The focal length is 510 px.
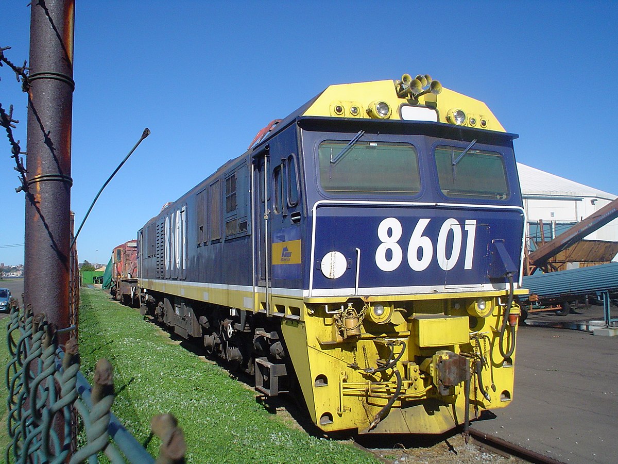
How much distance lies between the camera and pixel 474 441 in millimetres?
5668

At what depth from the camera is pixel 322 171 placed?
5.54 m

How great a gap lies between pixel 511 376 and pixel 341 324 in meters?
2.33

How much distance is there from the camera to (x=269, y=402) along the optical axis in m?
7.04

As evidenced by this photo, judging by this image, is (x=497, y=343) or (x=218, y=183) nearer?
(x=497, y=343)

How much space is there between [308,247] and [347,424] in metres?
1.86

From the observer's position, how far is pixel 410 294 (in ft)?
18.2

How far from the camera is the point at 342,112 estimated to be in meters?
5.61

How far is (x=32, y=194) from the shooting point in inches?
126

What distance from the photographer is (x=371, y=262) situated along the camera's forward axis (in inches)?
216

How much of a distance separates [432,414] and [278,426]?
177 centimetres

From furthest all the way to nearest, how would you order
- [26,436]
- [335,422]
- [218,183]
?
[218,183] → [335,422] → [26,436]

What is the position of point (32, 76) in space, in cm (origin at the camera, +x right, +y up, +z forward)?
(-177, 99, 328)

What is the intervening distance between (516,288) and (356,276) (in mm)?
2172

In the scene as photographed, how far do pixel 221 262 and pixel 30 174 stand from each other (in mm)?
5296

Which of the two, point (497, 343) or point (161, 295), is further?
point (161, 295)

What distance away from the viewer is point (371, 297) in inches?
208

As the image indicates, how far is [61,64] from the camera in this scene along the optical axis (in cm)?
331

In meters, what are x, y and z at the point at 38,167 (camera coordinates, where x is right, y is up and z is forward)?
(-1.69, 0.40, 3.21)

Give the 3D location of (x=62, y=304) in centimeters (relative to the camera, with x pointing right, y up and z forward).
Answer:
(-158, -47, 328)

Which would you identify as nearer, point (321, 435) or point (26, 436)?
point (26, 436)

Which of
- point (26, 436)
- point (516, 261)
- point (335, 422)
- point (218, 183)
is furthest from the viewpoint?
point (218, 183)

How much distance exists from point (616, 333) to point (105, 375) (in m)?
15.1
